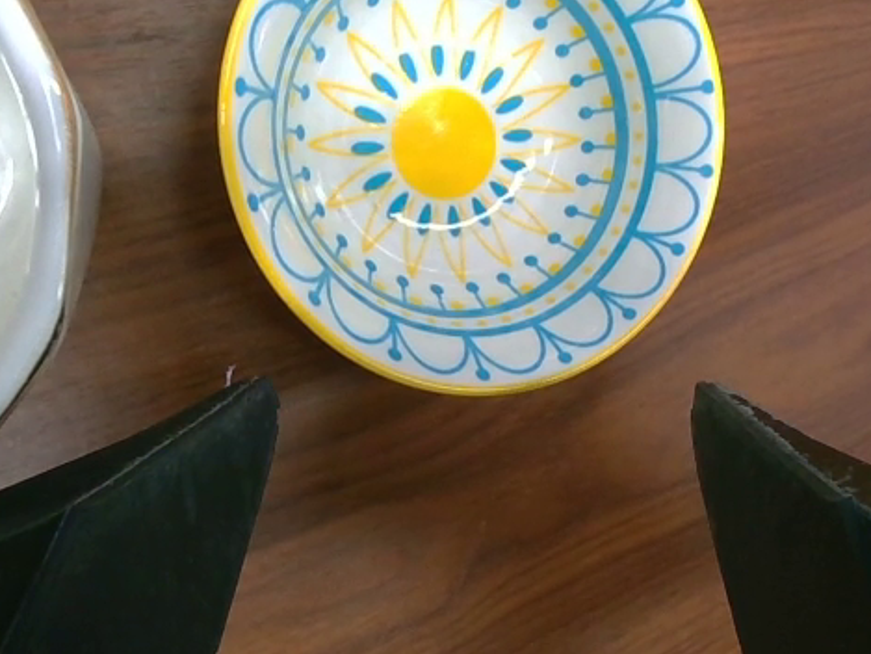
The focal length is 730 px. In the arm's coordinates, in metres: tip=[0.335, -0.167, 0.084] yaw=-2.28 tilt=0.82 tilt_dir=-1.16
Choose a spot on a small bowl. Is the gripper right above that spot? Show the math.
Small bowl: at (470, 121)
Spot straight below the gripper: (451, 376)
Error right in the picture ≈ 0.022 m
Error up in the picture ≈ 0.061 m
Picture right, in the arm's axes = (cos(yaw), sin(yaw)) = (cos(-2.28), sin(-2.28)) = (-0.651, -0.759)
Picture up, in the arm's axes = (-sin(yaw), cos(yaw)) = (0.759, -0.651)
Move = error right · picture right + error up · picture up = 0.022 · (-0.651, -0.759) + 0.061 · (0.759, -0.651) = (0.032, -0.056) m
New position = tip + move = (0.335, -0.167) + (0.032, -0.056) = (0.367, -0.223) m
Length of the move = √(0.032² + (-0.056)²) = 0.064 m
Lined up (within 0.02 m)? 0.064 ≥ 0.02, so no
